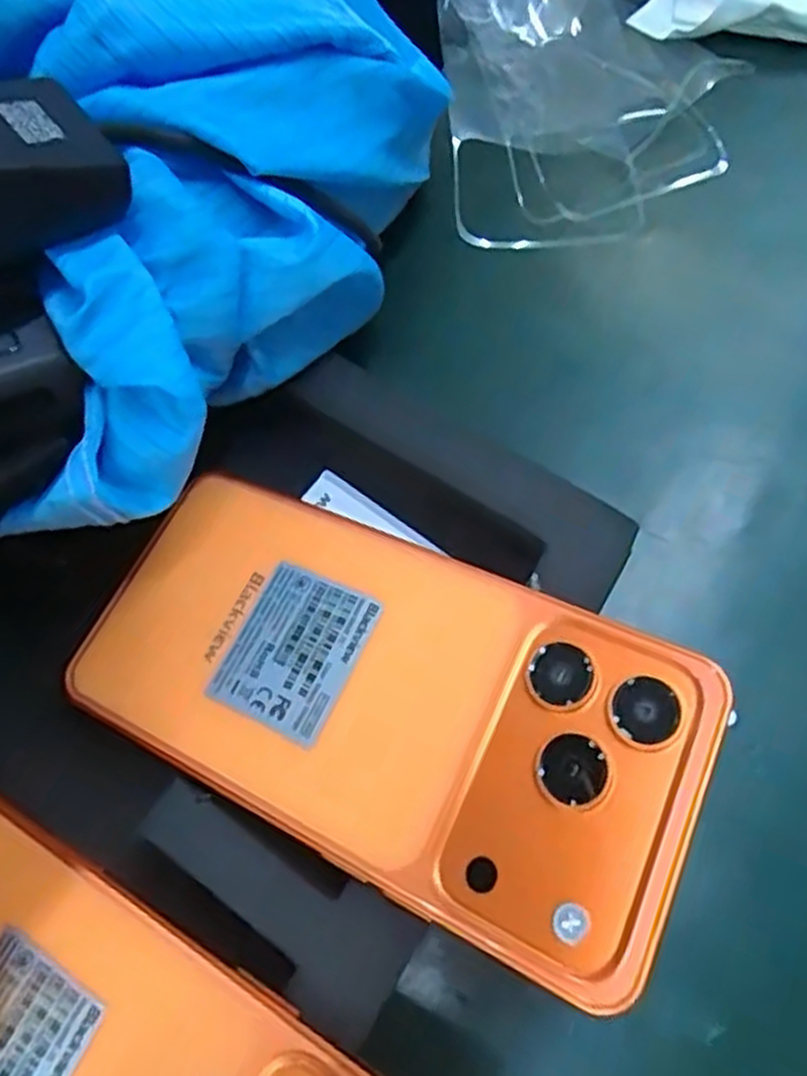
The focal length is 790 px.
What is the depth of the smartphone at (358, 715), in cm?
19.9
